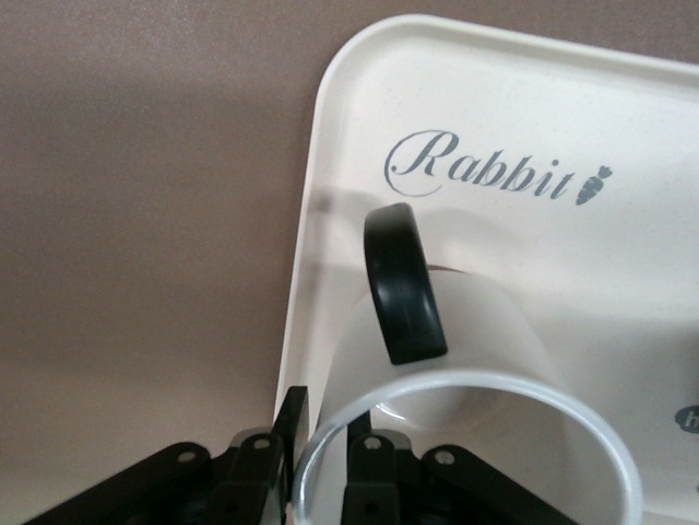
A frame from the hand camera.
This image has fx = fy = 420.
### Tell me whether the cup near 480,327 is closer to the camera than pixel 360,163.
Yes.

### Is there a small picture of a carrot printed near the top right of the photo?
Yes, a small grey carrot is printed there.

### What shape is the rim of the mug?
Round

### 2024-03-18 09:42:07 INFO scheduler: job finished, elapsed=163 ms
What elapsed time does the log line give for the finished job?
The log line gives an elapsed time of 163 ms.

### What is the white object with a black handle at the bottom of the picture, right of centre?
A mug

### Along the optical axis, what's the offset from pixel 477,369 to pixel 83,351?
10.4 cm.

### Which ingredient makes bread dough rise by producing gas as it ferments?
Yeast

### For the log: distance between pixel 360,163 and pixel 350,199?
1.5 cm.

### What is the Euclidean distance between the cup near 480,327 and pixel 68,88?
18.5 cm.

